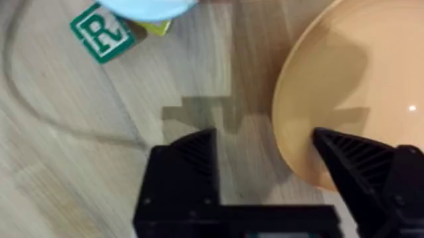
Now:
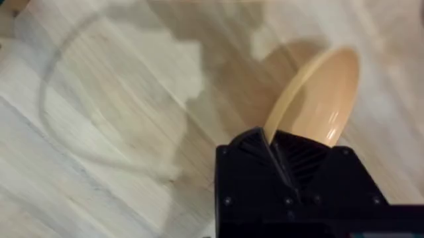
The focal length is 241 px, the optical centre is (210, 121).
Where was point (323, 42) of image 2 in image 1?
out of view
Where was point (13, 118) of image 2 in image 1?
[120, 118]
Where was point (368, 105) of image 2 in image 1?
out of view
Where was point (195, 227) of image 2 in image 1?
out of view
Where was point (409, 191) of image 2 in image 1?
out of view
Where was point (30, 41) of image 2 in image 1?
[184, 33]
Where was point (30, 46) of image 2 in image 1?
[181, 39]
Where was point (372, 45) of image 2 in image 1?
out of view
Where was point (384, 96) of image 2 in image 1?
out of view
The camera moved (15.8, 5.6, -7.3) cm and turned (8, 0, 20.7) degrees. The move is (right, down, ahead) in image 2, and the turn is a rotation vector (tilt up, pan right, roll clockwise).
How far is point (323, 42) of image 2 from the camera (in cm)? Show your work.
Same point in image 1: out of view, so can't triangulate
Estimated depth ≈ 30.0 cm
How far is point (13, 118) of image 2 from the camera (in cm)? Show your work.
Same point in image 1: (120, 118)
Lens distortion: small
Corrected for the turn = (120, 118) rotated by (-8, 0, -20.7) degrees = (129, 184)
Shift in x = 129 - 13 = 116 px
Pixels from centre = 129 - 210 = -81 px
Depth = (focal length * move right - pixels from centre * move ahead) / shift = (241 * 15.8 - (-81) * (-7.3)) / 116 = (3807.8 - 591.3) / 116 = 3216.5 / 116 = 27.7 cm
